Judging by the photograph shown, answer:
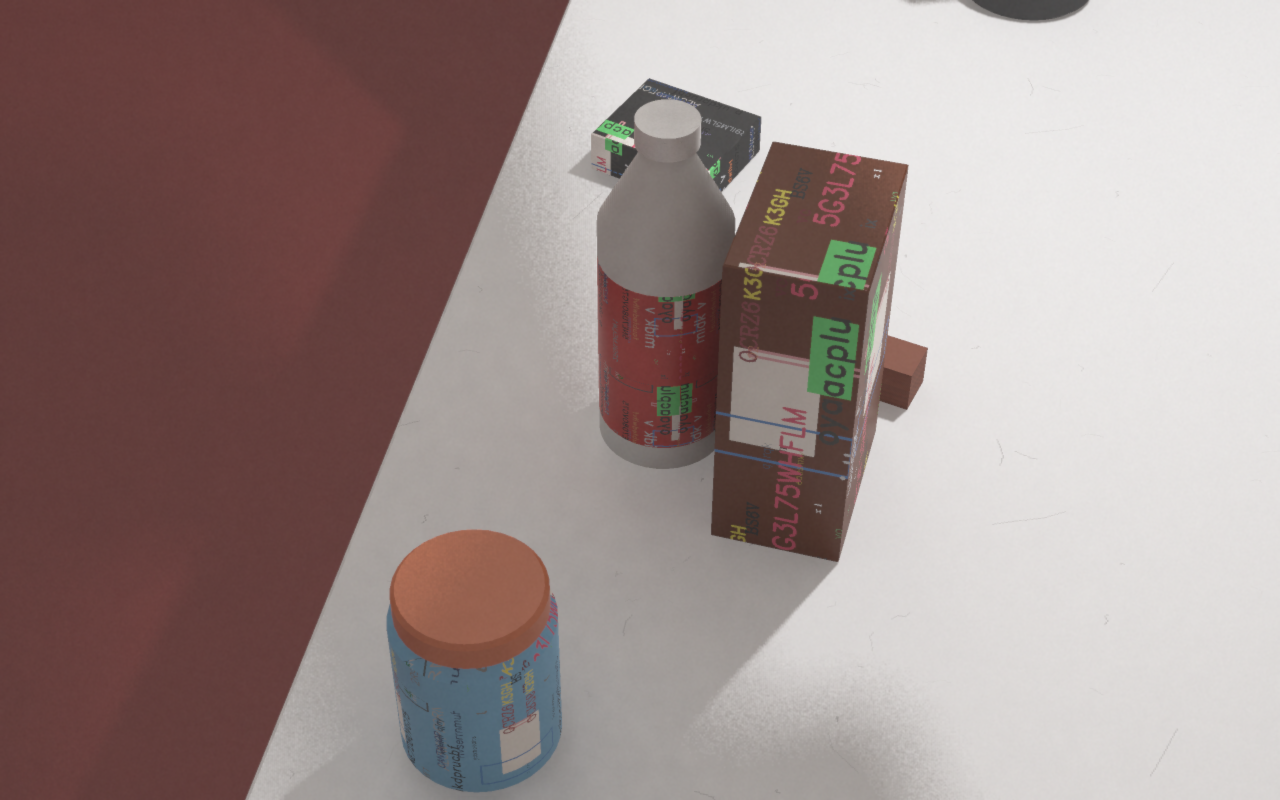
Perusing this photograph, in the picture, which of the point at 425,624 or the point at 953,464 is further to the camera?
the point at 953,464

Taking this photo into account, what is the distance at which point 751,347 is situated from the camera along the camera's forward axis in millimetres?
849

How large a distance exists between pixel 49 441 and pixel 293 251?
376 millimetres

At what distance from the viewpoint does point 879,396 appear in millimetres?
970

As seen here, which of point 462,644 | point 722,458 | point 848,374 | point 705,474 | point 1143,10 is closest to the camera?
point 462,644

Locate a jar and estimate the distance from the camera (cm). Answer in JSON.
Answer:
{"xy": [475, 660], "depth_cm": 76.8}

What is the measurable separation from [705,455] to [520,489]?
0.312ft

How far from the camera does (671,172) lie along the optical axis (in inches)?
34.19

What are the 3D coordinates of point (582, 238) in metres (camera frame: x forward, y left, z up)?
(1.104, 0.033, 0.092)

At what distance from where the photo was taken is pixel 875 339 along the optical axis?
883mm

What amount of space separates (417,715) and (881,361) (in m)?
0.292

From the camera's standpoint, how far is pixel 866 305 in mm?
814

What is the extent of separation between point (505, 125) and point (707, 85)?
1.219 metres

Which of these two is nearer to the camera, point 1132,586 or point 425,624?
point 425,624

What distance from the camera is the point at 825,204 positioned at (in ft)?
2.794

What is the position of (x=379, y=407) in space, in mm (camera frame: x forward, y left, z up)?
(2042, 275, -8)

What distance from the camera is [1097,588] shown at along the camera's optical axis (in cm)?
91.7

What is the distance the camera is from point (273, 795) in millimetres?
830

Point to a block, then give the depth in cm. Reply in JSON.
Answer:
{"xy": [902, 372], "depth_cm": 98.9}
